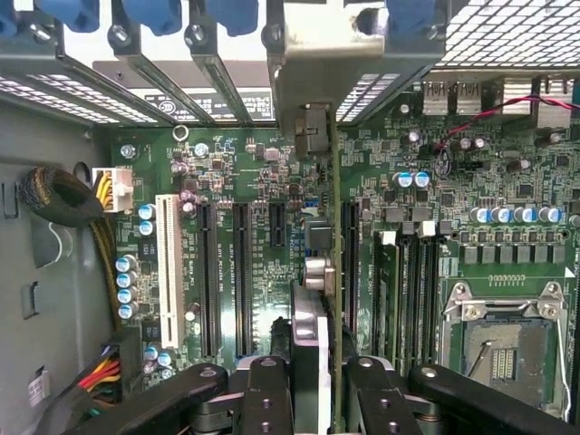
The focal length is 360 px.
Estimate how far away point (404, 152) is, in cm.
20.2
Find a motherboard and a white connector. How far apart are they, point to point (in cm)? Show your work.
Motherboard: at (459, 239), depth ≈ 20.7 cm
White connector: at (120, 189), depth ≈ 18.4 cm
Gap in the image plane ≈ 18.9 cm
Depth gap = 20.7 - 18.4 = 2.3 cm
Straight-line distance = √(gap in the image plane² + depth gap²) = √(18.9² + 2.3²) = 19.0 cm
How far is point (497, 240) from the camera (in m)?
0.207
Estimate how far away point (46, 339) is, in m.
0.158
